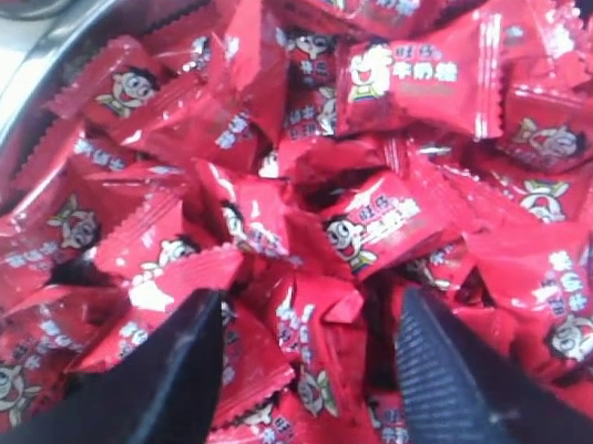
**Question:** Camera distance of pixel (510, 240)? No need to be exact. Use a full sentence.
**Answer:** Looking through the camera, pixel (510, 240) is about 13 centimeters away.

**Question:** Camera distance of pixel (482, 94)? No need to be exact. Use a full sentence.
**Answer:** Looking through the camera, pixel (482, 94) is about 12 centimeters away.

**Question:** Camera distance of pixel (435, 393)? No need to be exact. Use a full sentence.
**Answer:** Looking through the camera, pixel (435, 393) is about 9 centimeters away.

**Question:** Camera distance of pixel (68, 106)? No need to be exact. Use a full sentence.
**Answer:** Looking through the camera, pixel (68, 106) is about 15 centimeters away.

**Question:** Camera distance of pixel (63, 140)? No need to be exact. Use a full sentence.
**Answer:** Looking through the camera, pixel (63, 140) is about 15 centimeters away.

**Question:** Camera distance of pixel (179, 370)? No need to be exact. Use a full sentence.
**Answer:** Looking through the camera, pixel (179, 370) is about 9 centimeters away.

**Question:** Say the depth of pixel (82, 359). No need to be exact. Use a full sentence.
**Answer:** Along the camera's viewing axis, pixel (82, 359) is 15 centimeters out.

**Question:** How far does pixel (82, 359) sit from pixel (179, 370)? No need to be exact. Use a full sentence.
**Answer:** The estimated distance from pixel (82, 359) to pixel (179, 370) is 8 centimeters.

